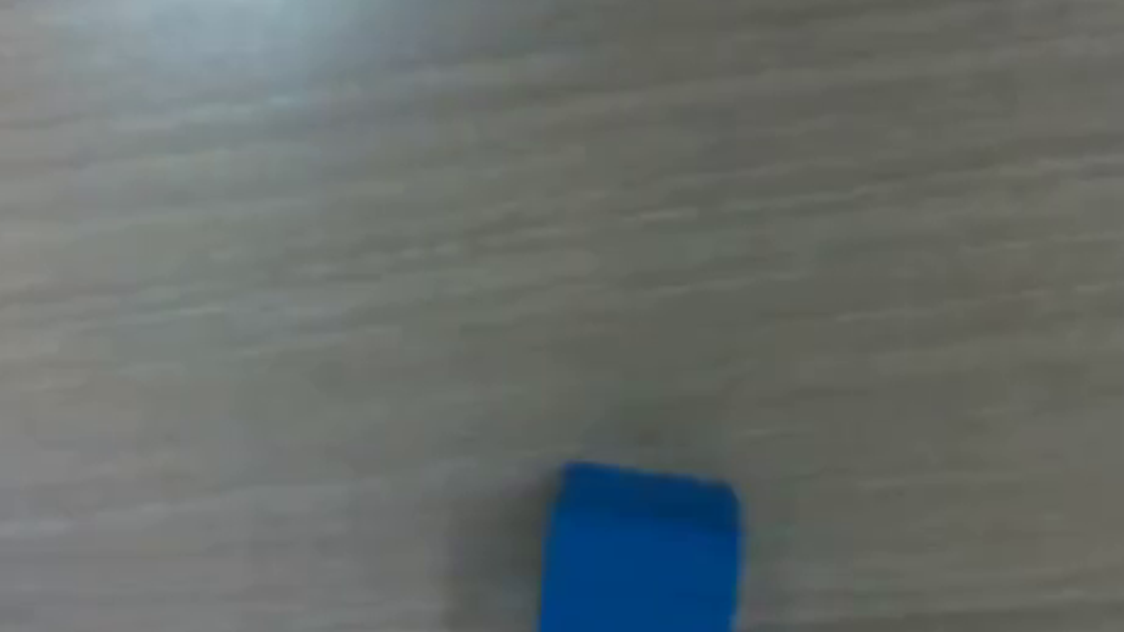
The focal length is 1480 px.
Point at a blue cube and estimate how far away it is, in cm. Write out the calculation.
Position in the image: (640, 545)
Edge pixels: (545, 577), (734, 599)
Size in the image = √((734 - 545)² + (599 - 577)²) = 190 px
Physical size ≈ 2.5 cm
Distance = focal length × physical size / size in the image = 1480 × 2.5 / 190 = 19.5 cm
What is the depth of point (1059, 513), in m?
0.215
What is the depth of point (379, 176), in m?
0.222
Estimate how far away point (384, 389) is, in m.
0.226
